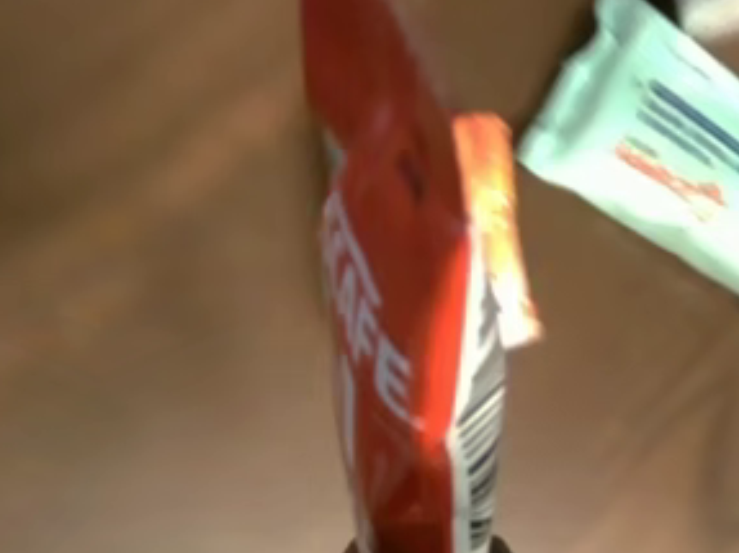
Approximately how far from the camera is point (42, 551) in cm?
23.7

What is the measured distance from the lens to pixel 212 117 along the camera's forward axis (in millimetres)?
263

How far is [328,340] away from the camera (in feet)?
0.873

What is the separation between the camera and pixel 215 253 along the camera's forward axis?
0.259 m

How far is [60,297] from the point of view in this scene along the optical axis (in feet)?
0.803

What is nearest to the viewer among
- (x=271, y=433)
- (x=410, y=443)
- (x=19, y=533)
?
(x=410, y=443)

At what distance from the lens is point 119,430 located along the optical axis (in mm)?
246

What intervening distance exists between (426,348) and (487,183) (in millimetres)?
191

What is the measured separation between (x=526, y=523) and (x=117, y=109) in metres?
0.186

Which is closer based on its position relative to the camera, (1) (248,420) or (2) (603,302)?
(1) (248,420)

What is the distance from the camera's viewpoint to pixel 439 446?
0.069m

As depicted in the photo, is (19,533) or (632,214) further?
(632,214)

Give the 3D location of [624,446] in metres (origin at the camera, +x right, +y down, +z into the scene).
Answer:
(0.092, 0.061, 0.294)

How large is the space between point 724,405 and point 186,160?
21.4cm

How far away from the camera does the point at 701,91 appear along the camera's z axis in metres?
0.294

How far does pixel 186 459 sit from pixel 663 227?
177 millimetres

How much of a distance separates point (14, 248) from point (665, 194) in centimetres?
20.7

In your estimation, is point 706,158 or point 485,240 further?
point 706,158

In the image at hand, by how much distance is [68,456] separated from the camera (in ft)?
0.790

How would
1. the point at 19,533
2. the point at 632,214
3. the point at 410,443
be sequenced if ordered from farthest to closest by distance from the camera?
the point at 632,214 > the point at 19,533 > the point at 410,443

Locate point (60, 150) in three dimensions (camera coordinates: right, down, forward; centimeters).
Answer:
(-8.8, -3.6, 24.9)

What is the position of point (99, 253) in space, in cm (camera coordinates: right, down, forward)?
(-7.8, -0.7, 24.9)

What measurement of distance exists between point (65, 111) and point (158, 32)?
0.122 feet
